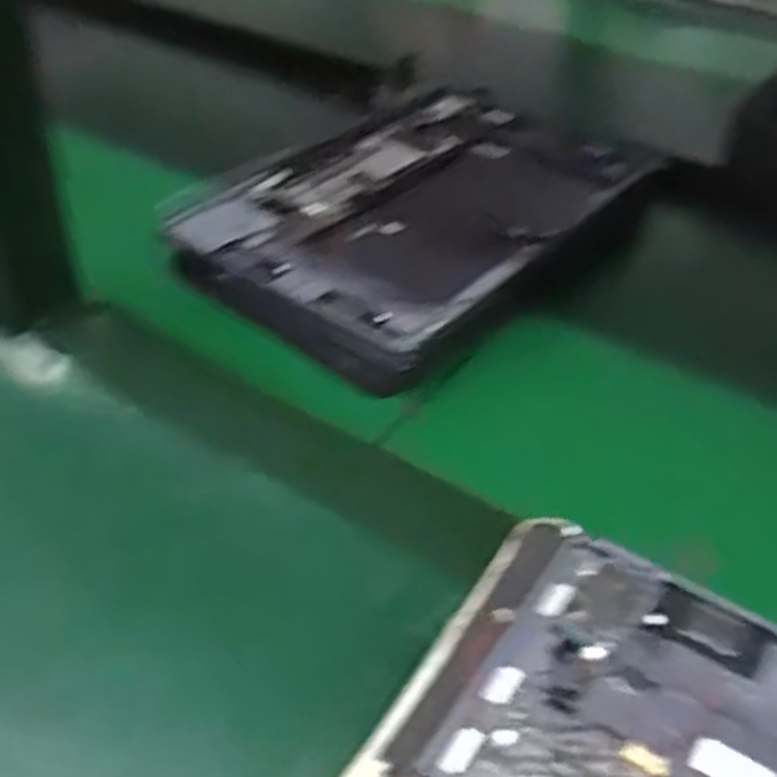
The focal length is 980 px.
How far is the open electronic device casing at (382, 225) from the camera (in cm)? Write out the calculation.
Edge pixels: (286, 343), (648, 152)
Physical span ≈ 23.2 cm
Span in the image = sqrt((648 - 286)^2 + (343 - 152)^2) = 409 px
Distance = focal length * physical span / span in the image = 980 * 23.2 / 409 = 55.6 cm
